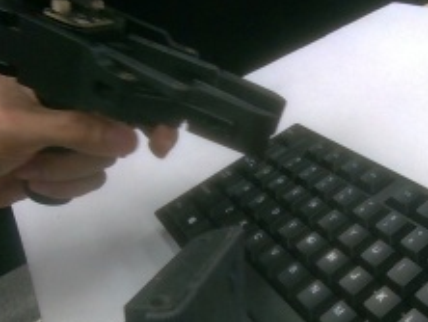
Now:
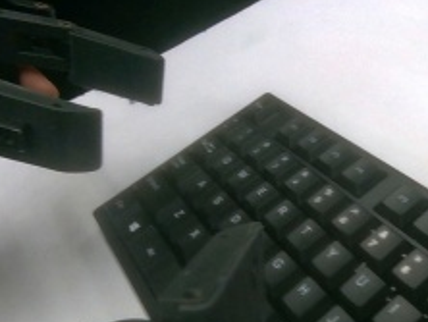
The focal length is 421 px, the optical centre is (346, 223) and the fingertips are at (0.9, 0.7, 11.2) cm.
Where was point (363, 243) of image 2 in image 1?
[378, 224]
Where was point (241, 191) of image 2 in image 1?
[279, 193]
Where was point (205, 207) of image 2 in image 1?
[249, 204]
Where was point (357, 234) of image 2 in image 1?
[373, 218]
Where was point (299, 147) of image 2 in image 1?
[325, 161]
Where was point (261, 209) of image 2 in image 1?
[295, 204]
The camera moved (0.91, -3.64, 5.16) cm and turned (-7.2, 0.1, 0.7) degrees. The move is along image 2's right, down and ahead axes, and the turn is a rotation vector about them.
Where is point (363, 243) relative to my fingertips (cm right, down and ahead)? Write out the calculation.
Same point in image 1: (378, 224)
Lens distortion: small
With the camera's turn undone = (378, 224) rotated by (7.2, -0.1, -0.7) degrees = (377, 170)
Disparity in y = 170 − 243 = -73 px
Pixels from centre = 170 − 223 = -53 px
Depth = (focal length × move down − pixels from centre × move ahead) / disparity = (421 × (-3.64) − (-53) × 5.16) / (-73) = (-1532.44 − (-273.48)) / (-73) = -1258.96 / (-73) = 17.2 cm
Right of the camera = (x − centre x) × depth / focal length = (363 − 346) × 17.2 / 421 = 0.7 cm
Down from the camera = (y − centre y) × depth / focal length = (243 − 223) × 17.2 / 421 = 0.8 cm
Offset = (right, down, depth) − fingertips = (0.7, 0.8, 17.2) − (0.9, 0.7, 11.2) = (-0.2, 0.1, 6.0) cm
Between the fingers? no
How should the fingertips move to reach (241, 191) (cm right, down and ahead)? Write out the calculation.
Same point in image 1: (279, 193)
Lens distortion: small
With the camera's turn undone = (279, 193) rotated by (7.2, -0.1, -0.7) degrees = (276, 140)
Disparity in y = 140 − 191 = -51 px
Pixels from centre = 140 − 223 = -83 px
Depth = (focal length × move down − pixels from centre × move ahead) / disparity = (421 × (-3.64) − (-83) × 5.16) / (-51) = (-1532.44 − (-428.28)) / (-51) = -1104.16 / (-51) = 21.7 cm
Right of the camera = (x − centre x) × depth / focal length = (241 − 346) × 21.7 / 421 = -5.4 cm
Down from the camera = (y − centre y) × depth / focal length = (191 − 223) × 21.7 / 421 = -1.6 cm
Offset = (right, down, depth) − fingertips = (-5.4, -1.6, 21.7) − (0.9, 0.7, 11.2) = (-6.3, -2.3, 10.5) cm
Between the fingers? no
